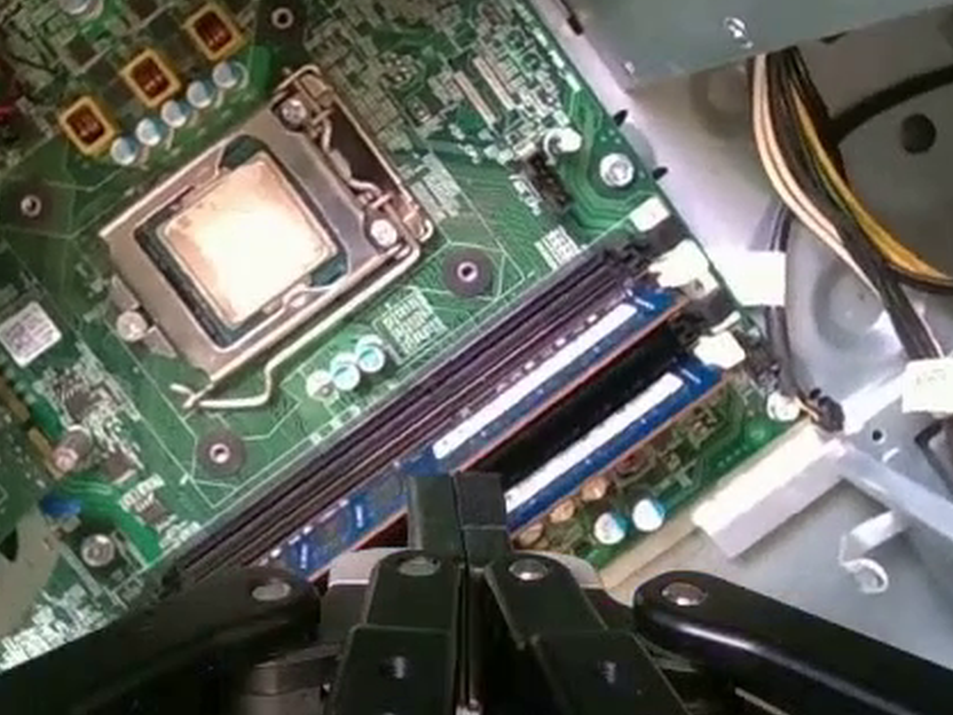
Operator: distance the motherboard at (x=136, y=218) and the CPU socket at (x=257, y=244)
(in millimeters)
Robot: 29 mm
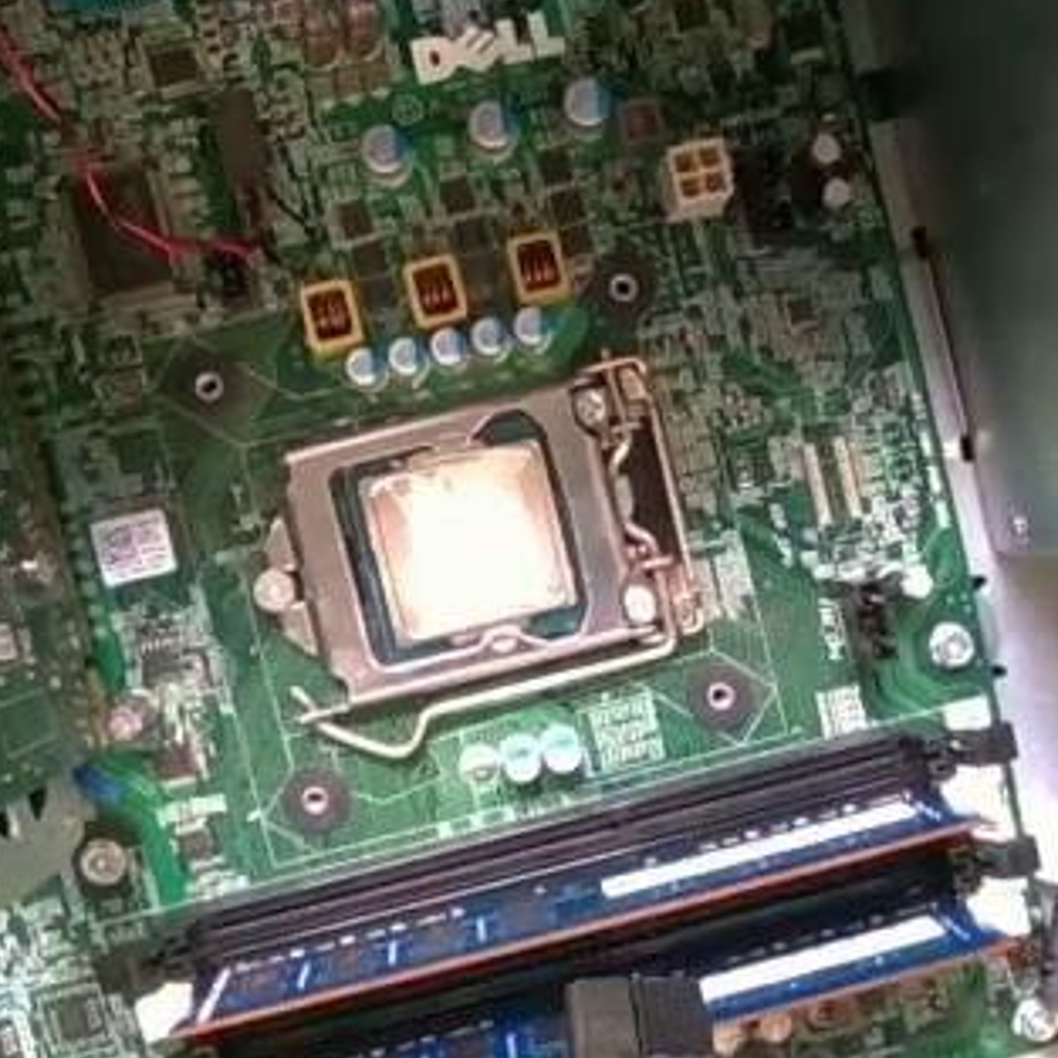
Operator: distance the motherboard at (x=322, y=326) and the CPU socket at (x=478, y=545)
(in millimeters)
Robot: 46 mm
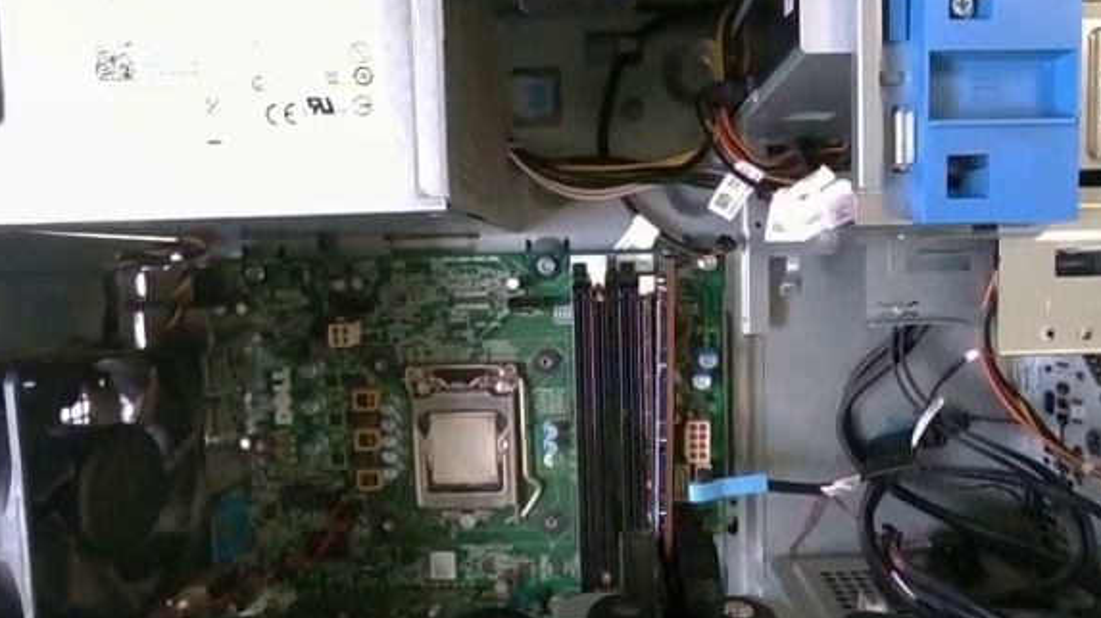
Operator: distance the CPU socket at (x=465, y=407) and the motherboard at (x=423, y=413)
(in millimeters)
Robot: 19 mm
